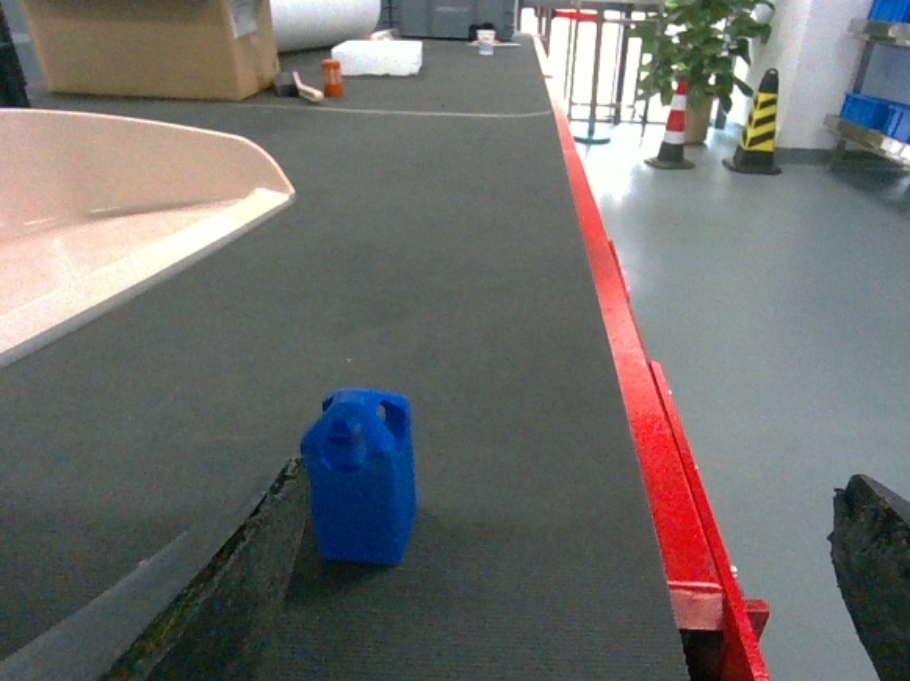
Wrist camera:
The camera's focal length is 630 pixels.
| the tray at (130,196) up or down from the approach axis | Down |
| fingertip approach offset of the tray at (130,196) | 9.5 inches |
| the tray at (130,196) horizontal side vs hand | Left |
